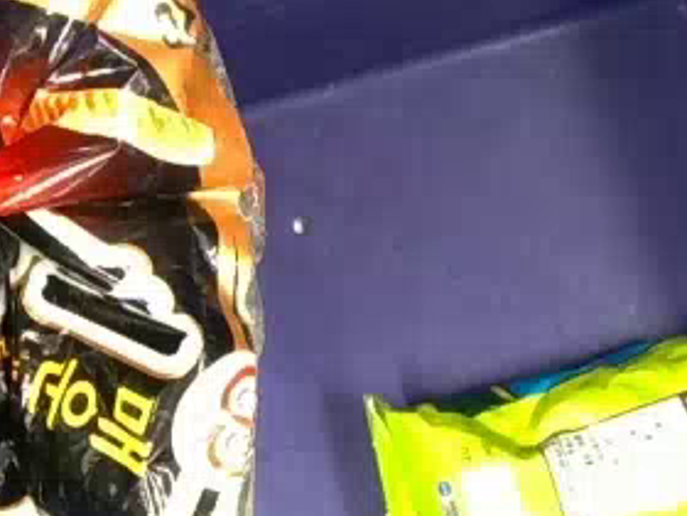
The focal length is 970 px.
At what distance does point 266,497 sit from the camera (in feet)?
0.869

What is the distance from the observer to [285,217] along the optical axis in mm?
273

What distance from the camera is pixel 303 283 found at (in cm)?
27.1

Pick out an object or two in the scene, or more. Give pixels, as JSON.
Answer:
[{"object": "black snack bag", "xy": [116, 404]}]

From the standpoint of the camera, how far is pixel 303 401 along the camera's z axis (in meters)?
0.268

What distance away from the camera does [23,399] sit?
0.164m

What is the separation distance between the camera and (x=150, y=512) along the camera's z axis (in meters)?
0.153
